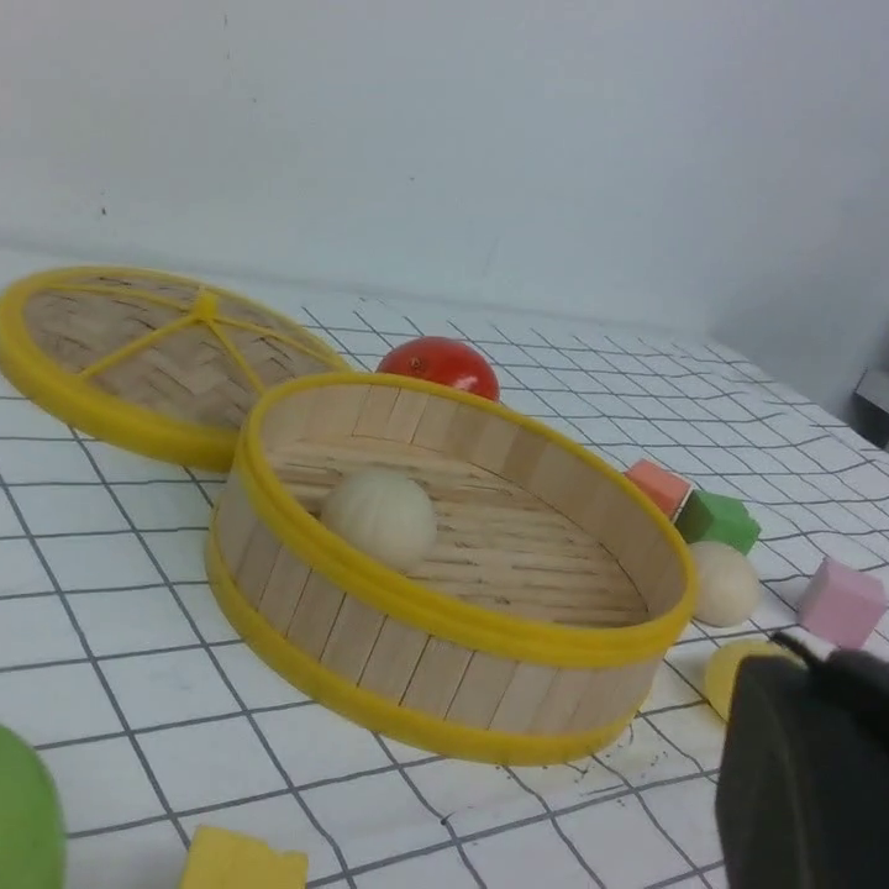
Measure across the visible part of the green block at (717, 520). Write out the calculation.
Physical size ~ 4.5 cm
Endpoints: (680, 513), (758, 529)
Size in pixels = sqrt((758 - 680)**2 + (529 - 513)**2) = 80 px
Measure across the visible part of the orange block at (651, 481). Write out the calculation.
Physical size ~ 3.9 cm
Endpoints: (630, 467), (683, 502)
Size in pixels = sqrt((683 - 630)**2 + (502 - 467)**2) = 64 px
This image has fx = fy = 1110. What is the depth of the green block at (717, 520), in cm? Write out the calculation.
Depth = focal length * physical size / size in pixels = 1110 * 4.5 / 80 = 62.4 cm
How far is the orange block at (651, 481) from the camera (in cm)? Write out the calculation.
Depth = focal length * physical size / size in pixels = 1110 * 3.9 / 64 = 67.6 cm
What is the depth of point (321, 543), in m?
0.43
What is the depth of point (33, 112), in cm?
69.9
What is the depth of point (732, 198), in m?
1.07
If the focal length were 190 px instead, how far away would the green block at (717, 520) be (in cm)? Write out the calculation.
Depth = focal length * physical size / size in pixels = 190 * 4.5 / 80 = 10.7 cm
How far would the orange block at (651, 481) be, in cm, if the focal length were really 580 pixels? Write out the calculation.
Depth = focal length * physical size / size in pixels = 580 * 3.9 / 64 = 35.3 cm
